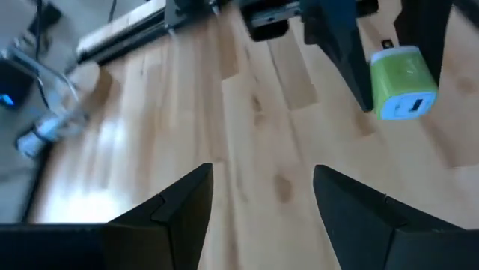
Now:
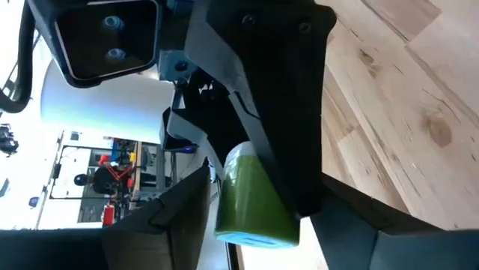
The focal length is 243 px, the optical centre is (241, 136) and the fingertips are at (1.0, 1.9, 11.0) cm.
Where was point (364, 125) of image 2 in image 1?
[232, 162]
